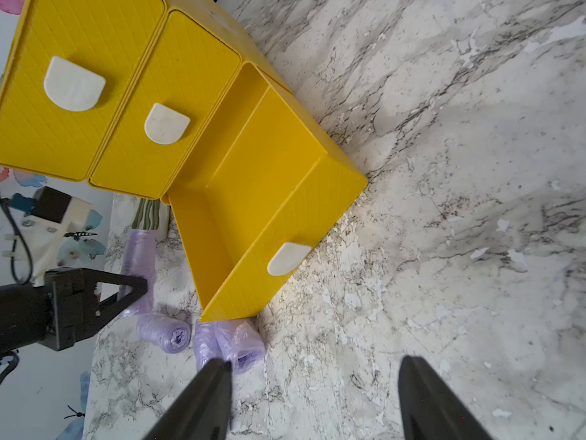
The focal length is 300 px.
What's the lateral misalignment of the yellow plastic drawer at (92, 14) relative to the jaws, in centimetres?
15.7 centimetres to the left

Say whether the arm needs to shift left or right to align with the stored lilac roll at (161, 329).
Left

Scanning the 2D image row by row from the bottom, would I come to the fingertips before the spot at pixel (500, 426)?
No

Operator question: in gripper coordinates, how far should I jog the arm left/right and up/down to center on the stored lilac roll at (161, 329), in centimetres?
18.4 centimetres to the left, 21.3 centimetres down

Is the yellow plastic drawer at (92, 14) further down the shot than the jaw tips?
No

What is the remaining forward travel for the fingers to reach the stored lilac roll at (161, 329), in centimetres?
21.1 centimetres

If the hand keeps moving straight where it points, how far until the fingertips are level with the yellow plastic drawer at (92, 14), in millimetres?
188 millimetres

